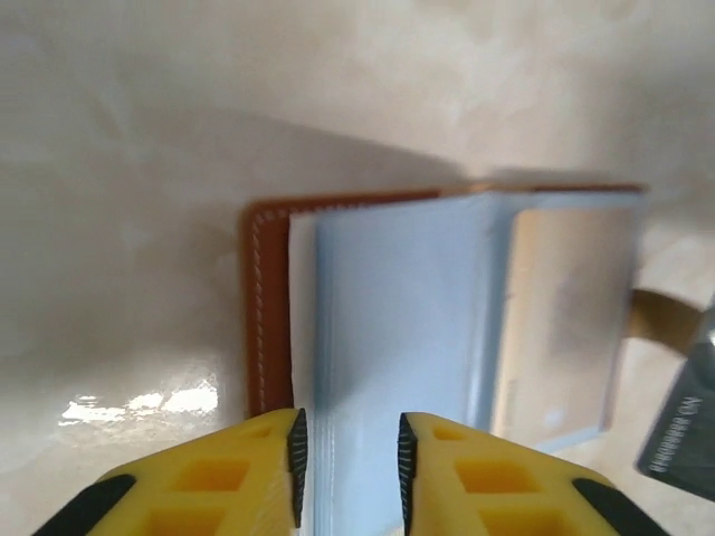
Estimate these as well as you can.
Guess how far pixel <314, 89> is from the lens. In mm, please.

107

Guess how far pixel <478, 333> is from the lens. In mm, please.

132

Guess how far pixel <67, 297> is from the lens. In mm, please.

96

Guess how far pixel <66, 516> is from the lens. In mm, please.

55

